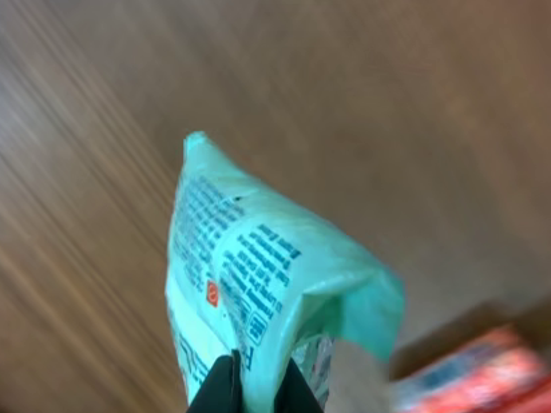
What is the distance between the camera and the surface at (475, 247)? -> ~230 millimeters.
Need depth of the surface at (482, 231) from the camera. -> ~227 millimeters.
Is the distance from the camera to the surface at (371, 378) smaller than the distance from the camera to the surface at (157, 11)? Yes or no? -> No.
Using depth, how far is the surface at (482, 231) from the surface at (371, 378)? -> ~107 millimeters.
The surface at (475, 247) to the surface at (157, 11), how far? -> ~200 millimeters.
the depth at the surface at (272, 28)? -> ~207 millimeters.
